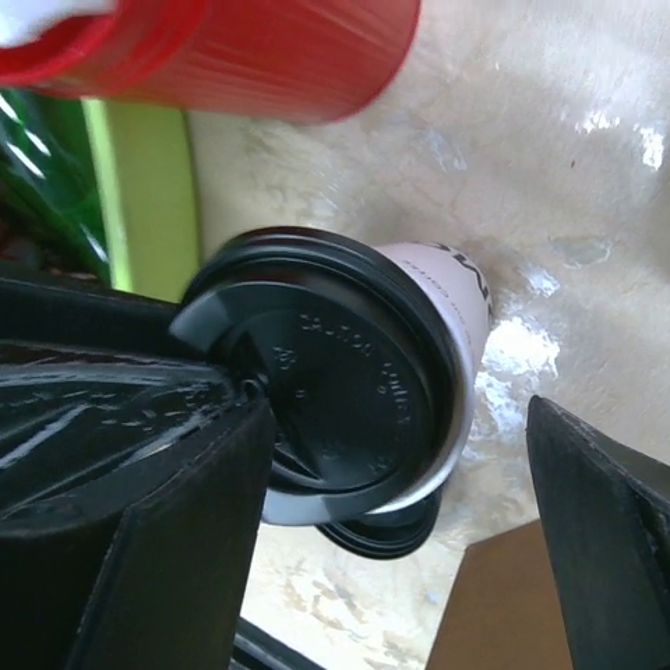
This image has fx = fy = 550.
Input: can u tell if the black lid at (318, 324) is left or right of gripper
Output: Looks like left.
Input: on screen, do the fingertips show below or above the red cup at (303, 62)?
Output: In the image, the fingertips are below the red cup at (303, 62).
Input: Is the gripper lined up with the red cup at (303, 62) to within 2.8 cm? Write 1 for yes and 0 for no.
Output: 0
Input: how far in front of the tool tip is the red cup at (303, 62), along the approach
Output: The red cup at (303, 62) is 10 cm ahead.
